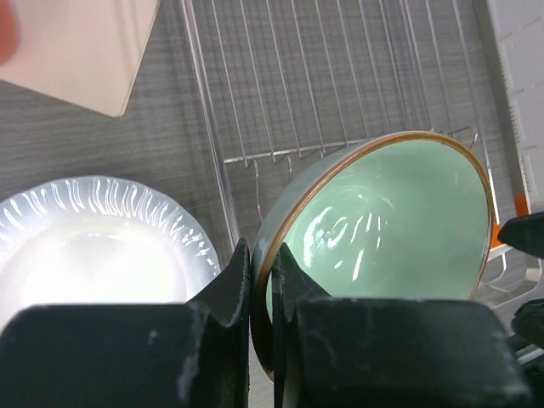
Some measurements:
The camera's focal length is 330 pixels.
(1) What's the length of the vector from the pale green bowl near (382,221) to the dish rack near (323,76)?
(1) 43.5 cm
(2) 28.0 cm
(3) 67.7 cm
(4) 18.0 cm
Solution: (2) 28.0 cm
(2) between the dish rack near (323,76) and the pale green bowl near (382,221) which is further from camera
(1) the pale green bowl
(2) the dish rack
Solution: (2) the dish rack
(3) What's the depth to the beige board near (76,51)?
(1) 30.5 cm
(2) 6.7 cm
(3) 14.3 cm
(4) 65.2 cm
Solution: (1) 30.5 cm
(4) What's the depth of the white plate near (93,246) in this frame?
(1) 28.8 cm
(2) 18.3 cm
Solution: (1) 28.8 cm
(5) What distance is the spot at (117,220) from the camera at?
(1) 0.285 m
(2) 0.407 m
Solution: (1) 0.285 m
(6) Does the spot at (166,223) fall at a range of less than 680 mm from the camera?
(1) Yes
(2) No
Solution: (1) Yes
